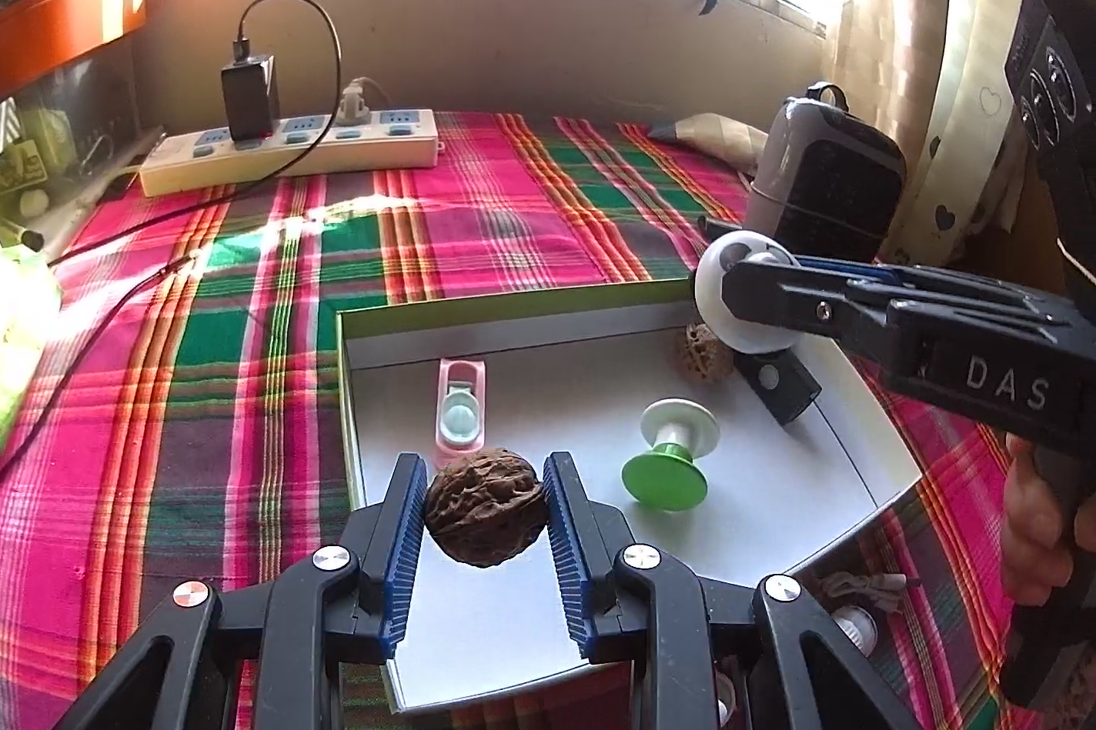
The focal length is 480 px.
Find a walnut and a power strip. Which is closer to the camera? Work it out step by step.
Walnut: pixel (484, 512), depth ≈ 10.2 cm
Power strip: pixel (395, 141), depth ≈ 33.1 cm
Compare the depths: 10.2 < 33.1
Closer to the camera: walnut
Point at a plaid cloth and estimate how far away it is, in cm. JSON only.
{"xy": [189, 453], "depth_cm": 16.9}
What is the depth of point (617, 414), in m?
0.202
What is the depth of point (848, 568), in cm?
15.1
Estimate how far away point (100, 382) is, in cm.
18.3
